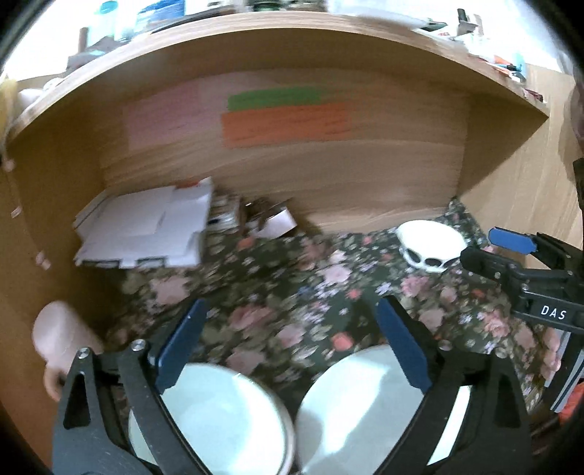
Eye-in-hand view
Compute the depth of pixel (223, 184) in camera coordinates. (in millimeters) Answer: 373 mm.
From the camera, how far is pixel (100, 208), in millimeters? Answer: 292 mm.
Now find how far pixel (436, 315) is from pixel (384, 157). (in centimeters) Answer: 29.7 cm.
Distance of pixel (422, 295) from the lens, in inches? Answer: 12.4 in.
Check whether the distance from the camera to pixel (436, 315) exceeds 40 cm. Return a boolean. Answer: False
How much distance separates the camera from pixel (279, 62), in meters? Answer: 0.266 m.
